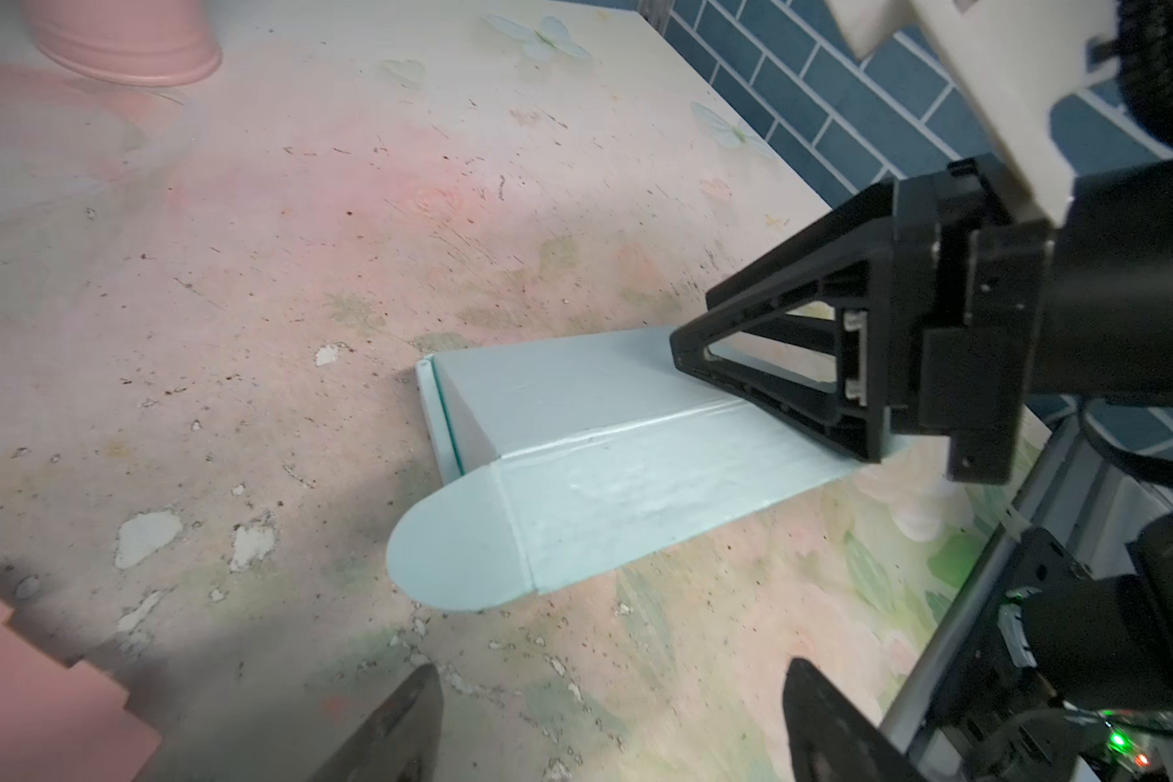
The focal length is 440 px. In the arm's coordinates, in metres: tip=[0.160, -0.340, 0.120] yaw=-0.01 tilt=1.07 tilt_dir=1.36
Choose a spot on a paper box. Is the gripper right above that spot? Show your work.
Paper box: at (608, 434)
Where the gripper would land: (512, 705)
Gap right in the image ≈ 0.005 m
Gap up in the image ≈ 0.066 m
Image right, in the arm's axes = (cos(yaw), sin(yaw)) = (cos(-0.01), sin(-0.01)) = (1.000, -0.010)
Image up, in the arm's axes = (-sin(yaw), cos(yaw)) = (0.010, 1.000)
Move = gap right · image right + gap up · image up = 0.005 · (1.000, -0.010) + 0.066 · (0.010, 1.000) = (0.006, 0.066) m
New position = tip + move = (0.160, -0.340) + (0.006, 0.066) = (0.166, -0.274) m
Distance to move = √(0.006² + 0.066²) = 0.066 m
Lined up (within 0.02 m)? 0.066 ≥ 0.02, so no
